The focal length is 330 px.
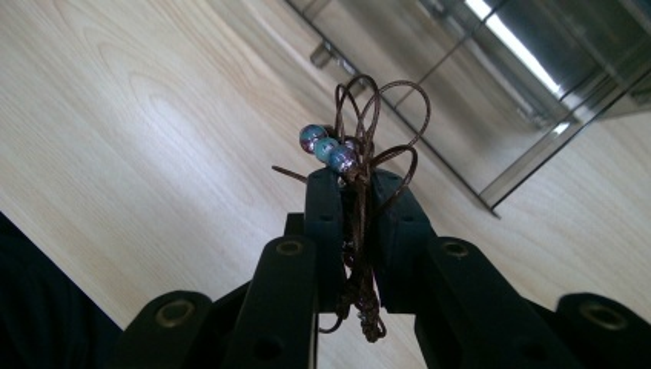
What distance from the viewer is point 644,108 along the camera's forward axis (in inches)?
6.00

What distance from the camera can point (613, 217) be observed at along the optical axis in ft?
0.75

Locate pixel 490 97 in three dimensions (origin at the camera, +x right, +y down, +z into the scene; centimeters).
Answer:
(11.3, -5.9, 22.7)

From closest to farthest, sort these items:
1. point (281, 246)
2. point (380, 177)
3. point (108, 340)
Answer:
point (281, 246) < point (380, 177) < point (108, 340)

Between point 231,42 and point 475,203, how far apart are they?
202 millimetres

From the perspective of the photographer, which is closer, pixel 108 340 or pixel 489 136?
pixel 489 136

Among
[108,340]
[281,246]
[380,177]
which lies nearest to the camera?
[281,246]

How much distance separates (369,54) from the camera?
0.23 m

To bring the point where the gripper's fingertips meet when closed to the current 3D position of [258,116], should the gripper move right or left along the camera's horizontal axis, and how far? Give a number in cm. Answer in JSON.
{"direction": "left", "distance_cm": 5.5}

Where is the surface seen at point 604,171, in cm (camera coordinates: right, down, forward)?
(19.1, -0.9, 22.7)

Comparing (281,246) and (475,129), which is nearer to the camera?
(281,246)

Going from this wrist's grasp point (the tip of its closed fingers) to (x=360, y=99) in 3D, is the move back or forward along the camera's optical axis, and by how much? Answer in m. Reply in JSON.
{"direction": "forward", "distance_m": 0.116}

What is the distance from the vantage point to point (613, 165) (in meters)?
0.23

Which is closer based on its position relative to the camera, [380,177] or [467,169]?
[380,177]

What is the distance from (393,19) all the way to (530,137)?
12.3cm

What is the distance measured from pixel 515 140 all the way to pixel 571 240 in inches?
3.17

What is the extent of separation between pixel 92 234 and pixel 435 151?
0.821 ft

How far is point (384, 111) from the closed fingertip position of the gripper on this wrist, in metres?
0.13

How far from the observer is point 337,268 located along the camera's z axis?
0.08 meters

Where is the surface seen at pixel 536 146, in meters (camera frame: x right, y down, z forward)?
(0.145, -0.026, 0.227)

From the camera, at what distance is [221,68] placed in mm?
230

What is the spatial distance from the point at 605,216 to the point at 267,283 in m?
0.26

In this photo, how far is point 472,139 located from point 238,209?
6.65 inches

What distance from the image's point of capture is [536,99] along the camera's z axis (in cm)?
22.6

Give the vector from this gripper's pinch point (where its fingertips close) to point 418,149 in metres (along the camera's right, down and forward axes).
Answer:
(0.056, -0.030, 0.118)

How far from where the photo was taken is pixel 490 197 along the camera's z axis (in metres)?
0.23

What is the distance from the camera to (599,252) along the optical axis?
230mm
